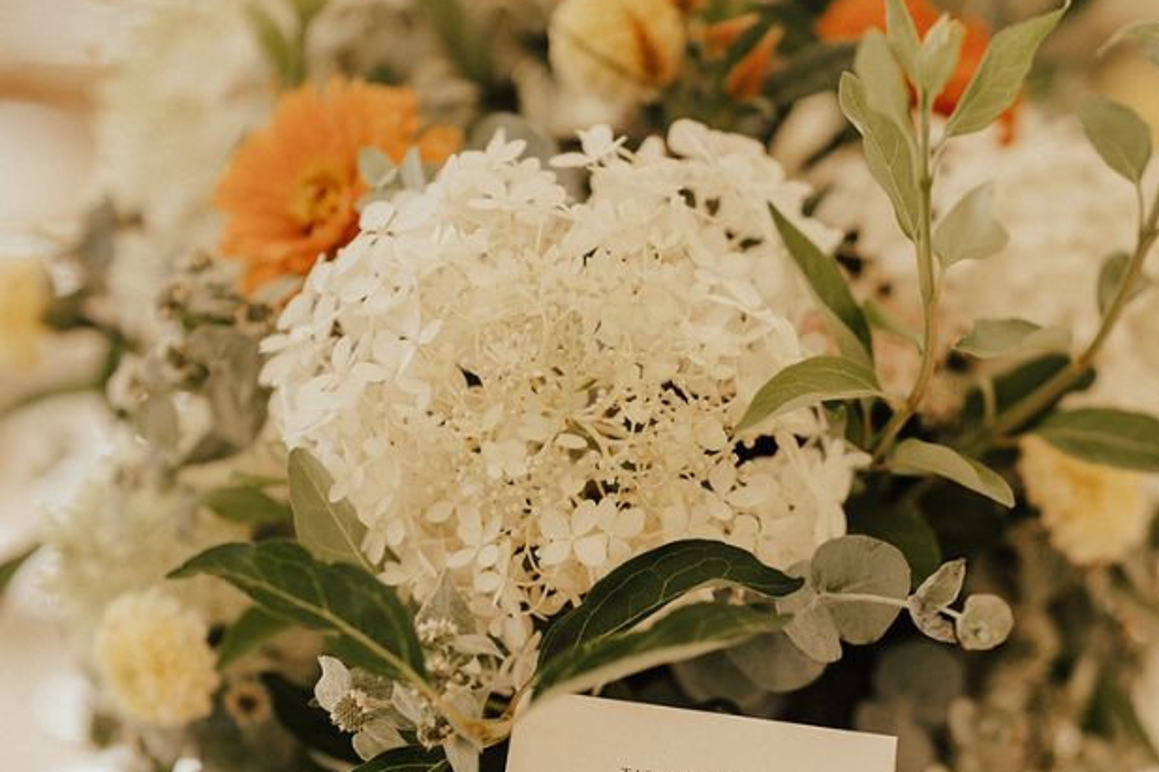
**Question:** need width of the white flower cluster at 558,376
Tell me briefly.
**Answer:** Width-wise, the white flower cluster at 558,376 comes in at 138mm.

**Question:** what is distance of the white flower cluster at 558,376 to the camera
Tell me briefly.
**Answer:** The distance between the lens and the white flower cluster at 558,376 is 869mm.

